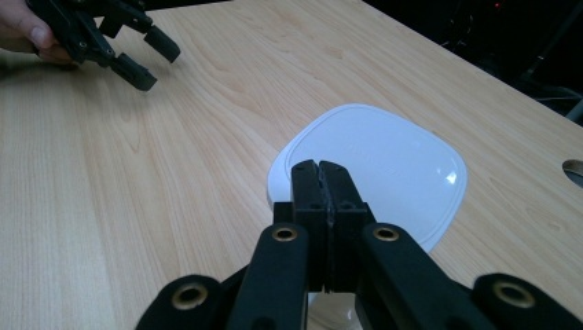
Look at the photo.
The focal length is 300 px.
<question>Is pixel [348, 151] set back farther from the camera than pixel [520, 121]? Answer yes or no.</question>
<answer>no</answer>
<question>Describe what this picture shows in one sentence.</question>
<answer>A black gripper with closed jaws is in front of a smooth white rounded-square object on a light wood-grain table, while a hand holds another black gripper at the upper left.</answer>
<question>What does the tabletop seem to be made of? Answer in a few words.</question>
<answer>Wood or wood-effect laminate.</answer>
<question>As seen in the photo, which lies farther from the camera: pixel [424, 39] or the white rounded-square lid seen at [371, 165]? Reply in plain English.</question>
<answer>The farther one is pixel [424, 39].</answer>
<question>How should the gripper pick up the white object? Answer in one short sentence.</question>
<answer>Open the jaws and grip it gently by its edge, since its top is broad and smooth.</answer>
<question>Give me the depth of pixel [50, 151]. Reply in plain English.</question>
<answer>Depth: 27.2 cm.</answer>
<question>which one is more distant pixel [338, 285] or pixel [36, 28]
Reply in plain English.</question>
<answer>The farther one is pixel [36, 28].</answer>
